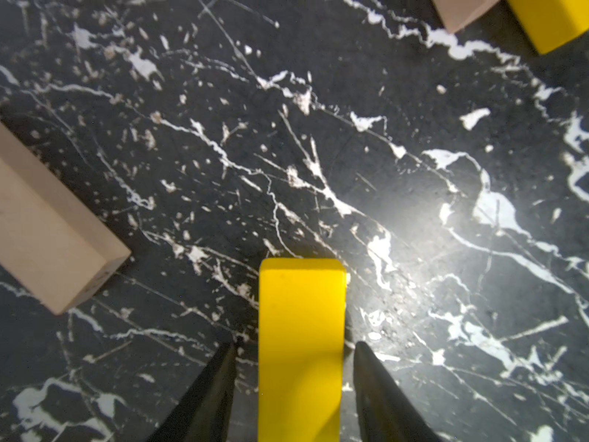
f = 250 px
**Question:** the camera and the plank at <300, 325> more than 0.1 m apart? (yes/no)
**Answer:** No

**Question:** the camera and the point at <388, 389> more than 0.2 m apart? (yes/no)
**Answer:** No

**Question:** the camera and the point at <420, 418> more than 0.09 m apart? (yes/no)
**Answer:** No

**Question:** the camera and the point at <461, 256> more than 0.05 m apart? (yes/no)
**Answer:** Yes

**Question:** the camera and the point at <256, 109> more than 0.04 m apart? (yes/no)
**Answer:** Yes

**Question:** the camera and the point at <9, 128> more than 0.14 m apart? (yes/no)
**Answer:** No

**Question:** Depth to the point at <216, 15>, please.
**Answer:** 0.086 m

**Question:** What's the camera depth reading for the point at <73, 172>?
**Answer:** 0.091 m

